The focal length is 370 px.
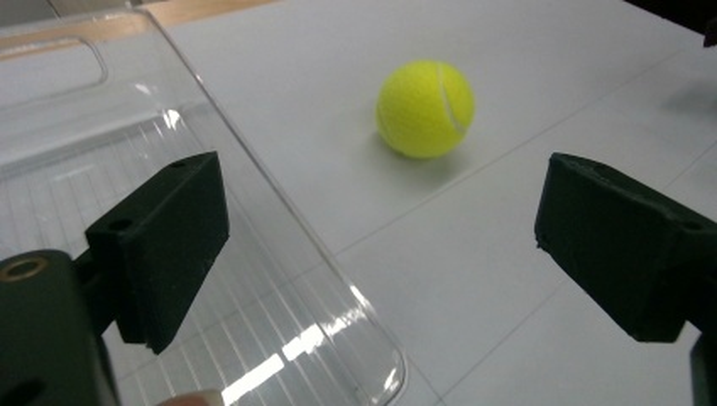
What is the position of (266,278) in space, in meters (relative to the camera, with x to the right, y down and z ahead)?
(-0.051, 0.041, 0.201)

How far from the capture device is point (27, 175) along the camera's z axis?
0.229 meters

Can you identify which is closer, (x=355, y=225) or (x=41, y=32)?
(x=355, y=225)

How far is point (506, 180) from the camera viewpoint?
27.0 centimetres

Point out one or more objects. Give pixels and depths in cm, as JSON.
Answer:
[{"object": "tray", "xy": [76, 109], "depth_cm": 27.1}, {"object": "ball", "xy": [426, 107], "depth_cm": 22.8}]

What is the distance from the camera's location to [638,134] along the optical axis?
0.323 meters

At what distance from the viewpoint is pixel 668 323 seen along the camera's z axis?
67mm

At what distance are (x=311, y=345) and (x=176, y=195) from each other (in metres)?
0.129

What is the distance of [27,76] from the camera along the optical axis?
290mm

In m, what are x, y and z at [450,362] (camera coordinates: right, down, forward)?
(0.046, 0.080, 0.184)

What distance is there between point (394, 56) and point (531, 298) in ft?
0.837

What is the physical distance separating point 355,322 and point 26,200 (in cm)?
20.8

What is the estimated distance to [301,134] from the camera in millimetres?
277

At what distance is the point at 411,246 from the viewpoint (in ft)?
0.738

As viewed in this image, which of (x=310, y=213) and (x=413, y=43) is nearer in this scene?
(x=310, y=213)

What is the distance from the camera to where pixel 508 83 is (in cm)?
35.0

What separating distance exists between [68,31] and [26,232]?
27.9 centimetres

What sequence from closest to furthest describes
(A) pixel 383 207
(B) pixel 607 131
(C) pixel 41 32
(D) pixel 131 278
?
1. (D) pixel 131 278
2. (A) pixel 383 207
3. (B) pixel 607 131
4. (C) pixel 41 32
